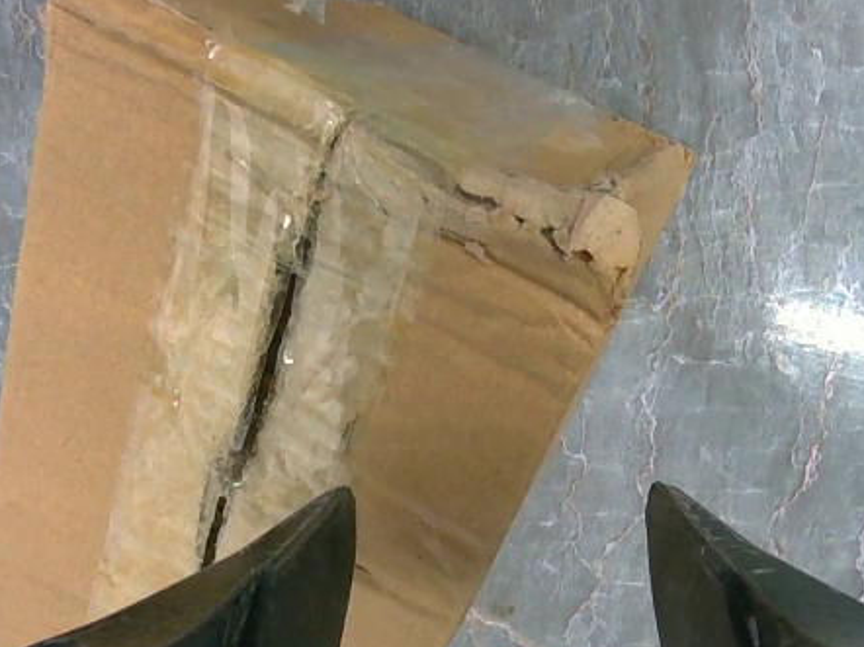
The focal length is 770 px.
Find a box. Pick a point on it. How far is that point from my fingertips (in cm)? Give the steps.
Where the fingertips would meet: pixel (499, 501), depth ~ 14.9 cm
Box: pixel (333, 255), depth ~ 13.2 cm
Ahead = object depth - fingertip depth = 13.2 - 14.9 = -1.7 cm
Right of the fingertips ~ -2.8 cm
Down from the fingertips ~ -4.5 cm
Total distance = sqrt(ahead**2 + right**2 + down**2) = sqrt((-1.7)**2 + (-2.8)**2 + (-4.5)**2) = 5.6 cm
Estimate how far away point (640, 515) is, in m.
0.299
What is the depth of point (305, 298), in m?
0.136
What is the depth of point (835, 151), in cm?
23.6
